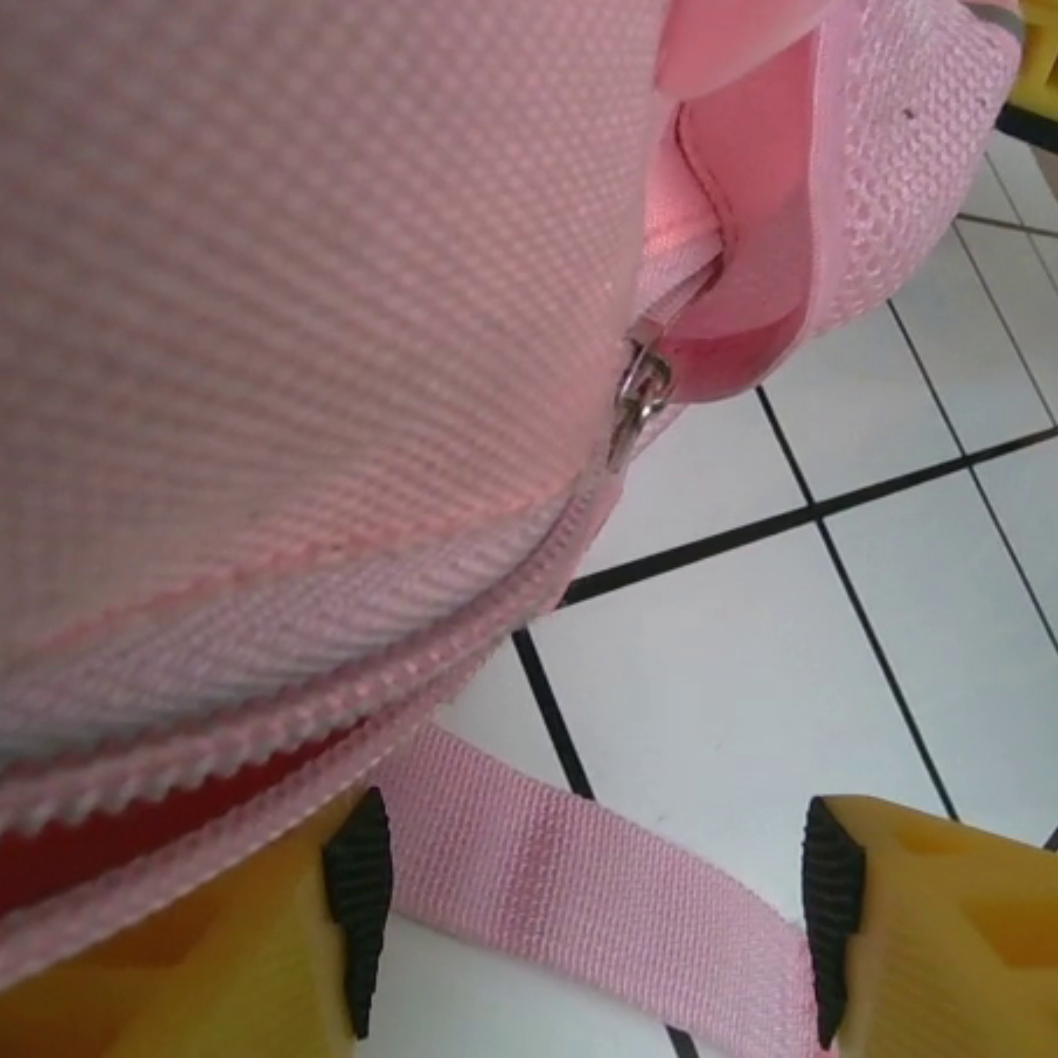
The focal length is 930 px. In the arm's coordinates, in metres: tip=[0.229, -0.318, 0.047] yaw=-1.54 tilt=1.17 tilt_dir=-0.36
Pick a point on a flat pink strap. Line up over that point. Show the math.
Flat pink strap: at (540, 855)
Where the gripper would land: (401, 886)
Gap right in the picture ≈ 0.022 m
Gap up in the picture ≈ 0.007 m
Picture right, in the arm's axes = (cos(yaw), sin(yaw)) = (cos(-1.54), sin(-1.54)) = (0.031, -1.000)
Picture up, in the arm's axes = (-sin(yaw), cos(yaw)) = (1.000, 0.031)
Move = gap right × picture right + gap up × picture up = 0.022 × (0.031, -1.000) + 0.007 × (1.000, 0.031) = (0.008, -0.022) m
New position = tip + move = (0.229, -0.318) + (0.008, -0.022) = (0.237, -0.340) m
Length of the move = √(0.008² + (-0.022)²) = 0.023 m
Lined up before moving (within 0.02 m)? 0.023 ≥ 0.02, so no
